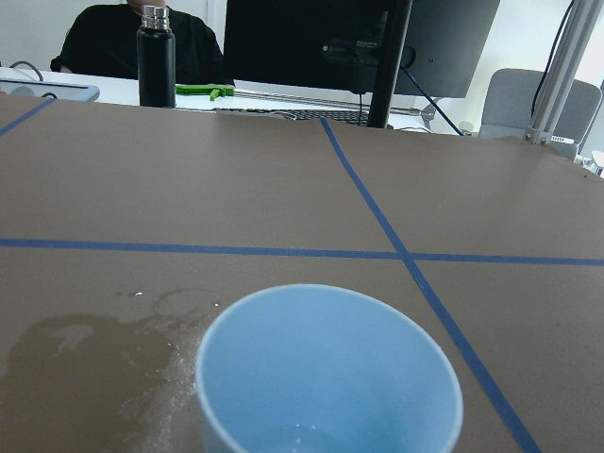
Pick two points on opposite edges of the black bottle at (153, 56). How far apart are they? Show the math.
Physical size ≈ 6.7 cm
Edges: (138, 56), (175, 56)
Apparent size = 175 - 138 = 37 px
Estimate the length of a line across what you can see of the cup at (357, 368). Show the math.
Physical size ≈ 7.7 cm
Edges: (196, 368), (452, 368)
Apparent size = 452 - 196 = 256 px
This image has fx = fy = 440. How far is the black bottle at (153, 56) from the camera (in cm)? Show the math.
Distance = focal length × physical size / apparent size = 440 × 6.7 / 37 = 79.7 cm
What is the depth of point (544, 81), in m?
0.72
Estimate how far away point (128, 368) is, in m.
0.22
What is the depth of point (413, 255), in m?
0.36
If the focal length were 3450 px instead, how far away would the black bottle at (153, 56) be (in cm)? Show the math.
Distance = focal length × physical size / apparent size = 3450 × 6.7 / 37 = 624.7 cm
